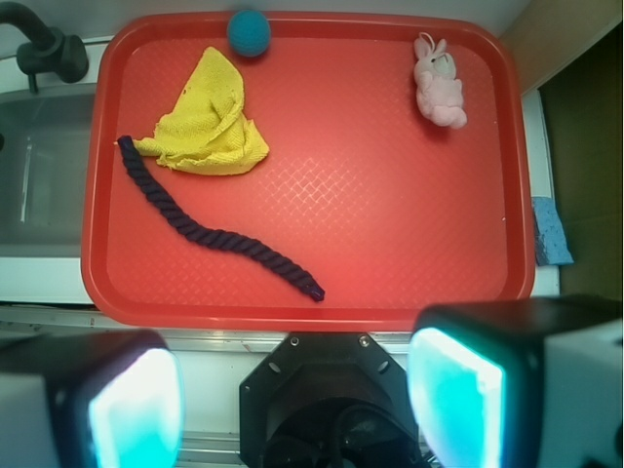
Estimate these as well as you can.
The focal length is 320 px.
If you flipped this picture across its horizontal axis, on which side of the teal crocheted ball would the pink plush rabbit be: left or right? right
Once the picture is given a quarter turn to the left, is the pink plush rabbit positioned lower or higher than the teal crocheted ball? higher
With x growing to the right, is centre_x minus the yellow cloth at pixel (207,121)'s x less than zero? no
